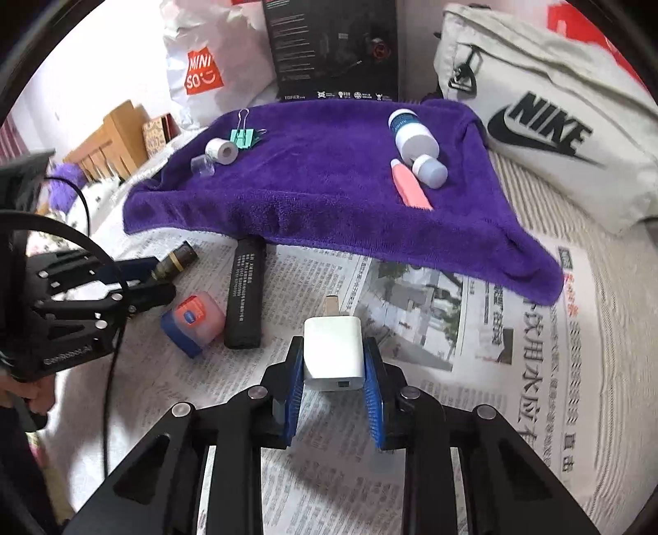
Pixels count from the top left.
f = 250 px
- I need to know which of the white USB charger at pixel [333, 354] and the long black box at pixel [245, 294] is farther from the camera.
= long black box
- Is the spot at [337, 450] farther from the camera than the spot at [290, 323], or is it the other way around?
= spot at [290, 323]
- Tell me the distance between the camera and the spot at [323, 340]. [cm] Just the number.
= 10.6
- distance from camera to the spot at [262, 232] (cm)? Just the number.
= 16.9
